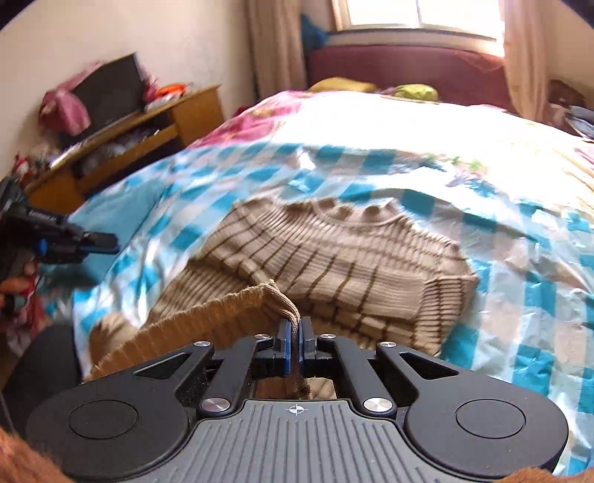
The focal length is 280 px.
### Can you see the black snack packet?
No

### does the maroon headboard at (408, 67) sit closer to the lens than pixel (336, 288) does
No

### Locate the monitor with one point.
(109, 119)

